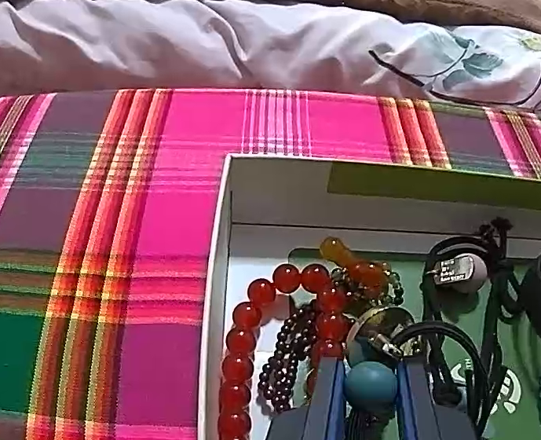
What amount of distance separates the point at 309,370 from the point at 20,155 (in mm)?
169

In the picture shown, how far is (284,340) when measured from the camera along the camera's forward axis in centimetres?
14.8

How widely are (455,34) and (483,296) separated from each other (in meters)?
0.357

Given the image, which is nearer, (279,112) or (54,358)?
(54,358)

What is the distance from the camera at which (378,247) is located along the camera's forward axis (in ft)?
0.601

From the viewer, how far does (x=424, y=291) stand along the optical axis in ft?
0.557

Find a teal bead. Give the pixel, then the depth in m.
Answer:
[371, 385], 0.104 m

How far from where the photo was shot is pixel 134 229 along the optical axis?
0.186 m

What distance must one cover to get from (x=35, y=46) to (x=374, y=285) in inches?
15.30

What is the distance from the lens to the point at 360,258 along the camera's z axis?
0.181 m

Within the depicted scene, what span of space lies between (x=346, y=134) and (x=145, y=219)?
10.6cm

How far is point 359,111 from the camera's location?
248mm

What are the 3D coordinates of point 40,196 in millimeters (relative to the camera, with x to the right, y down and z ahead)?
(-102, -11, 195)

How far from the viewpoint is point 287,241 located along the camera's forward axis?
0.601ft

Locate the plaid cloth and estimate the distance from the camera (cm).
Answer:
(26, 291), 16.3 cm

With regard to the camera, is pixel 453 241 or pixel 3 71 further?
pixel 3 71

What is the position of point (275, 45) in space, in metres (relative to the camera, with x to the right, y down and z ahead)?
(0.000, -0.153, 0.409)

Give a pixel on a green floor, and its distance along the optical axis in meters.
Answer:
(528,394), 0.145 meters

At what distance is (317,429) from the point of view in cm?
8.8

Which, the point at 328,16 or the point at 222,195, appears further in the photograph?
the point at 328,16
